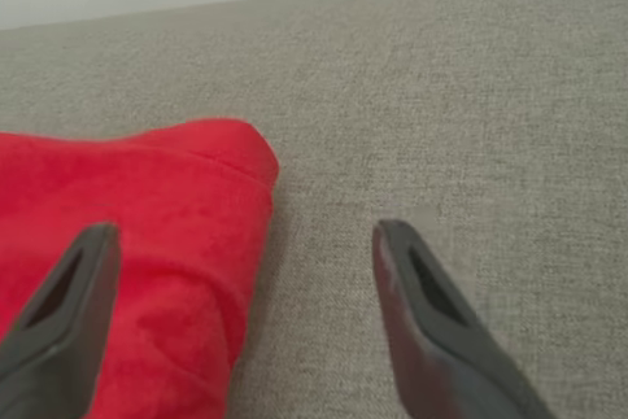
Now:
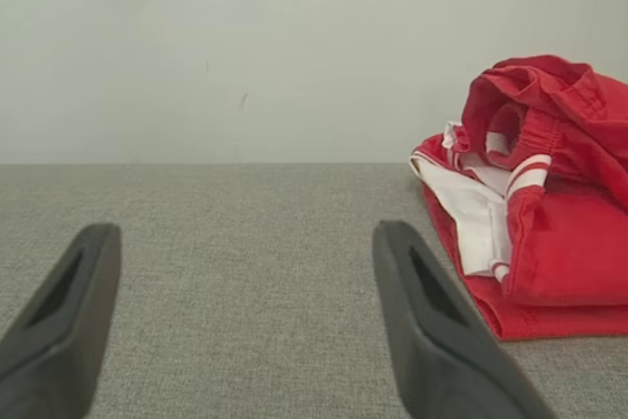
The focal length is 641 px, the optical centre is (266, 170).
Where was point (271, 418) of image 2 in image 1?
out of view
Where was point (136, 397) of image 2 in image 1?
out of view
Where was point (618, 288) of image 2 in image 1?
out of view
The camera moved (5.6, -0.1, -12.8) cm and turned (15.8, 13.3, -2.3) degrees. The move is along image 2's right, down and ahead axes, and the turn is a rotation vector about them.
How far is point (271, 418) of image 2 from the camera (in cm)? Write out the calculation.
In image 1: out of view, so can't triangulate
Depth ≈ 20.3 cm
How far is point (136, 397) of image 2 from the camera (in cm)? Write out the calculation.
In image 1: out of view, so can't triangulate
Depth ≈ 20.7 cm
